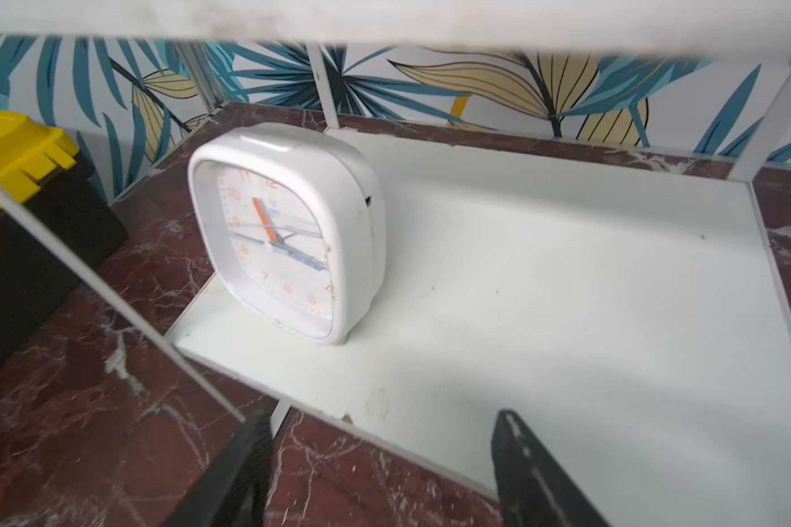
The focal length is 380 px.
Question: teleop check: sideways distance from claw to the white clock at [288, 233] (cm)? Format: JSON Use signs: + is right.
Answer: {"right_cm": -4.3}

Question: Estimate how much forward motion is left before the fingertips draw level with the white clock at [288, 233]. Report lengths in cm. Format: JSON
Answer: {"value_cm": 8.9}

